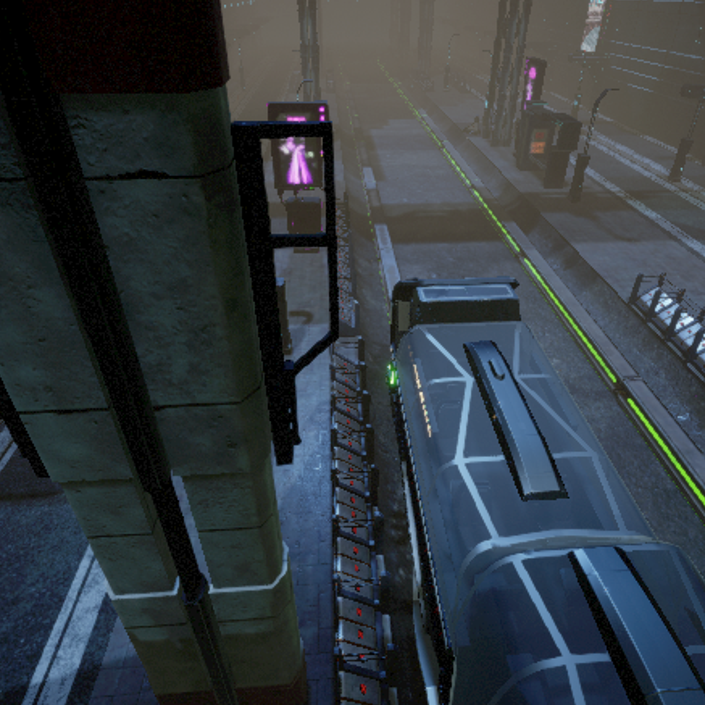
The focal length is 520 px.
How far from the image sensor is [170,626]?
6.74m

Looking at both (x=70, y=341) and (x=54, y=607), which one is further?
(x=54, y=607)

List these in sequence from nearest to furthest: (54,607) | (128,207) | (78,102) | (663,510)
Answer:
1. (78,102)
2. (128,207)
3. (54,607)
4. (663,510)

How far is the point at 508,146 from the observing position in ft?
121

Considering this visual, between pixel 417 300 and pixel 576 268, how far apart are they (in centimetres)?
1504

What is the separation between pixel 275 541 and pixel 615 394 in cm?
1374

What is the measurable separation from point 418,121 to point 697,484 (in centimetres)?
4473

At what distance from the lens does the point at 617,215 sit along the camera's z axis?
25909mm

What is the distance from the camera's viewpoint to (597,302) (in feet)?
65.9

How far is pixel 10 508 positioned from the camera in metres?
11.9

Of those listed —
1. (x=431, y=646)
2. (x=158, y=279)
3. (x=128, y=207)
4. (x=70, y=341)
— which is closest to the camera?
(x=128, y=207)

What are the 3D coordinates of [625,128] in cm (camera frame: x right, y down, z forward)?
(2308, -1903, 4199)

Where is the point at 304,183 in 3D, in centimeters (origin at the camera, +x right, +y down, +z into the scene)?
(-193, -696, 2086)

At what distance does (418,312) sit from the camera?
390 inches

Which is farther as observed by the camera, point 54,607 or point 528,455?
point 54,607

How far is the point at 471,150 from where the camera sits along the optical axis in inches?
1487

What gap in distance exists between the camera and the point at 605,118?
4515 centimetres

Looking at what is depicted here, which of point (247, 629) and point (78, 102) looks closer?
point (78, 102)

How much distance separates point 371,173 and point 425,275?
43.0 feet

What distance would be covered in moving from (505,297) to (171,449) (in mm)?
7037

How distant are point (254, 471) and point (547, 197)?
1088 inches

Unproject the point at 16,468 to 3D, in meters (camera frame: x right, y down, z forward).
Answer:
(-8.02, 2.75, 12.84)

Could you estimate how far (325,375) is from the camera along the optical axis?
15574 mm
